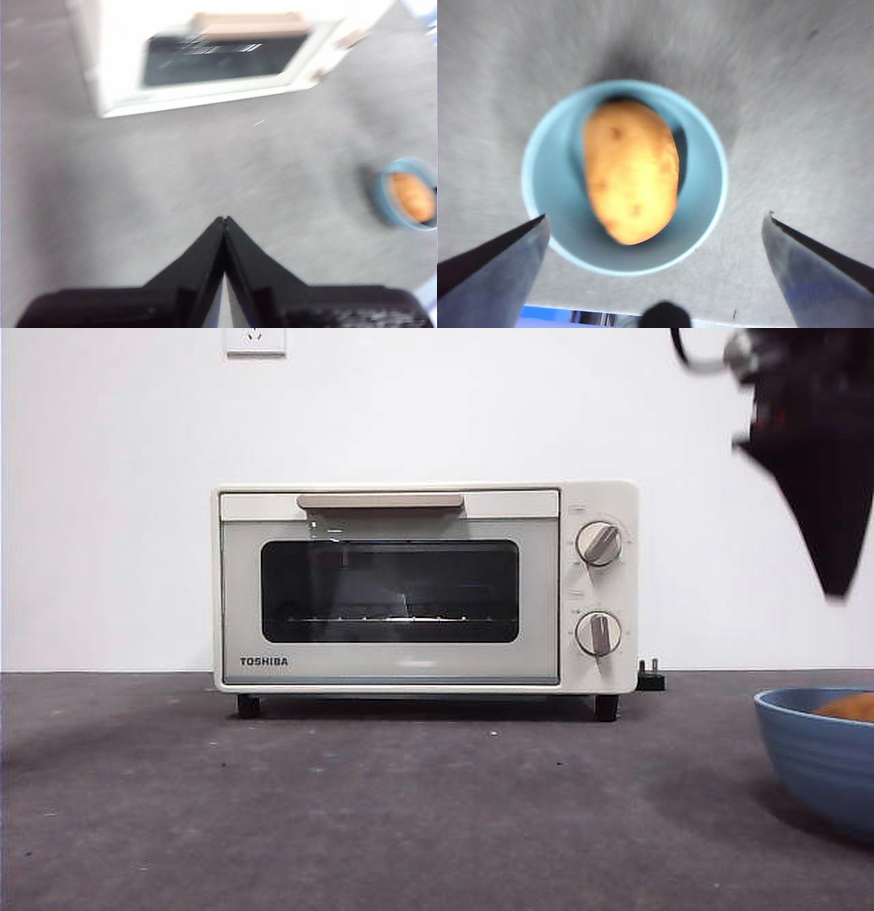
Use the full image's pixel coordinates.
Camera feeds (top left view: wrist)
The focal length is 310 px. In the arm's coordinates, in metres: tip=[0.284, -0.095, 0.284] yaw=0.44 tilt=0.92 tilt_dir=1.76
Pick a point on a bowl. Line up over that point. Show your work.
Bowl: at (381, 199)
Spot straight below the gripper: (150, 307)
Gap right in the picture ≈ 0.341 m
Gap up in the picture ≈ 0.161 m
Picture right, in the arm's axes = (cos(yaw), sin(yaw)) = (cos(0.44), sin(0.44)) = (0.905, 0.426)
Picture up, in the arm's axes = (-sin(yaw), cos(yaw)) = (-0.426, 0.905)
Move = gap right * picture right + gap up * picture up = 0.341 * (0.905, 0.426) + 0.161 * (-0.426, 0.905) = (0.240, 0.291) m
New position = tip + move = (0.284, -0.095) + (0.240, 0.291) = (0.524, 0.196) m
Length of the move = sqrt(0.240^2 + 0.291^2) = 0.377 m
Already lined up (within 0.02 m)? 0.377 >= 0.02, so no
